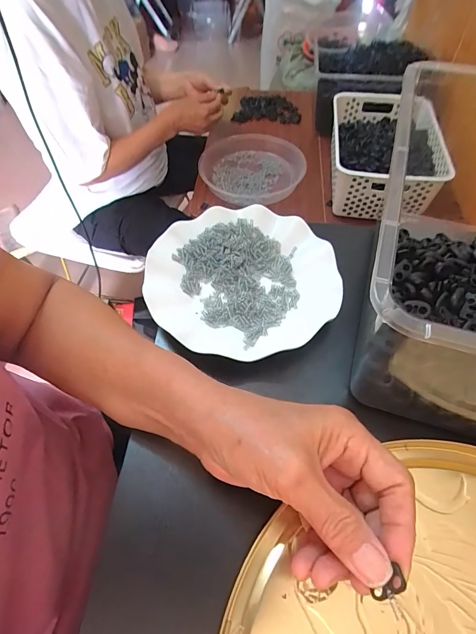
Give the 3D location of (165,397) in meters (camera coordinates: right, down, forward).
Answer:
(-0.047, 0.052, 0.224)

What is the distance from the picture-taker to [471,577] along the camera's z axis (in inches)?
8.61

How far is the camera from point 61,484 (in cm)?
30.1

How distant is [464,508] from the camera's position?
23.9 centimetres

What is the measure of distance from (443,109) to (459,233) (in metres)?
0.646

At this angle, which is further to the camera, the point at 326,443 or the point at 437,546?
the point at 437,546

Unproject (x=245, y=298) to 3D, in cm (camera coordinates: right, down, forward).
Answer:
(0.7, -1.8, 33.3)

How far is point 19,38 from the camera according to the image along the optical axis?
0.591m

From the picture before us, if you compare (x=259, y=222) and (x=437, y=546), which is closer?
(x=437, y=546)

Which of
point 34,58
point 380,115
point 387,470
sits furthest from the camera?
point 380,115

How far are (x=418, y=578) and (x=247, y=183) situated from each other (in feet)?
2.460

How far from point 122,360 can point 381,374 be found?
18.2 centimetres

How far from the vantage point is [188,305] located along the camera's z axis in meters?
0.334

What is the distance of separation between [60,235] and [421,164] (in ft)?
3.044

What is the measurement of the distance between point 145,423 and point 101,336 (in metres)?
0.079

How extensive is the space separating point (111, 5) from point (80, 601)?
1059 mm

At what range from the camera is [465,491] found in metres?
0.245

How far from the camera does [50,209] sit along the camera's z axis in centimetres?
95.8

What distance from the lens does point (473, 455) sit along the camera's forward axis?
9.94 inches

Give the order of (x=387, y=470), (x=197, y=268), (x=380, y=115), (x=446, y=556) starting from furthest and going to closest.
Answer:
(x=380, y=115) → (x=197, y=268) → (x=446, y=556) → (x=387, y=470)

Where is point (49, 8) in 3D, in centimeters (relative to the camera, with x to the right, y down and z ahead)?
(-32.8, -53.9, 60.7)

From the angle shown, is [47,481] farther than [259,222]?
No

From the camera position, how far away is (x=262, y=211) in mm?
382
